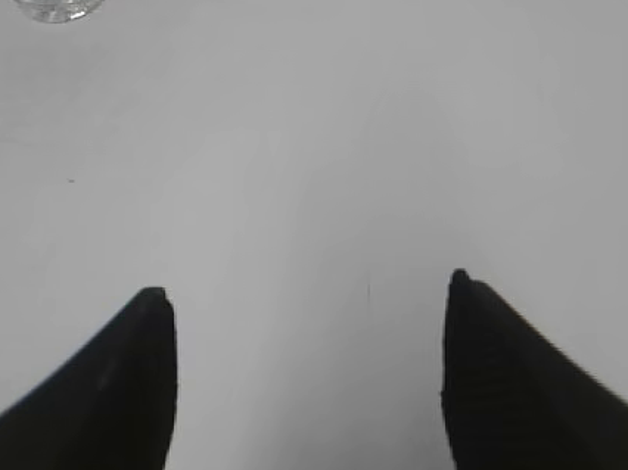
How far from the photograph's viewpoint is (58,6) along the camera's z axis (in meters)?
0.44

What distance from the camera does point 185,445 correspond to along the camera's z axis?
0.32 m

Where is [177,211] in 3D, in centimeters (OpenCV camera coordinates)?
(-7.2, -1.3, 38.4)

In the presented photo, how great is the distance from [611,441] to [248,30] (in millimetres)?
414

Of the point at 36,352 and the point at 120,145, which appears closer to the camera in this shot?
the point at 36,352

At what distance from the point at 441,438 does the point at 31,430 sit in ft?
0.88

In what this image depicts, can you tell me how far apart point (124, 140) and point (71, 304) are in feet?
0.33

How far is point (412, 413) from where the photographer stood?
0.33 m

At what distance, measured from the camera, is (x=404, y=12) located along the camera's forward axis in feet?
1.51

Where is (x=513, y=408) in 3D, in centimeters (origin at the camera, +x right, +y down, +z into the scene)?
(2.4, 2.1, 8.9)

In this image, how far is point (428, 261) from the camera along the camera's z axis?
1.208ft

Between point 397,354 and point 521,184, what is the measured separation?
4.75 inches

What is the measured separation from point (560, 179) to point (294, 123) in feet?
0.50

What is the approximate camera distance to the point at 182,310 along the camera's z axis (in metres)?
0.35

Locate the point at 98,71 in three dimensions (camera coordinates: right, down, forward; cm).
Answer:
(-13.2, -10.0, 43.6)

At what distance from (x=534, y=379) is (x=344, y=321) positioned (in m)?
0.27

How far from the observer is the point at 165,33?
0.45 metres

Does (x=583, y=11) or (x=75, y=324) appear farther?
(x=583, y=11)

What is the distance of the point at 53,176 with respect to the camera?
1.301 feet

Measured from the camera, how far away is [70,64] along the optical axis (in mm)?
439

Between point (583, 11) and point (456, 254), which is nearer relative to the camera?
point (456, 254)
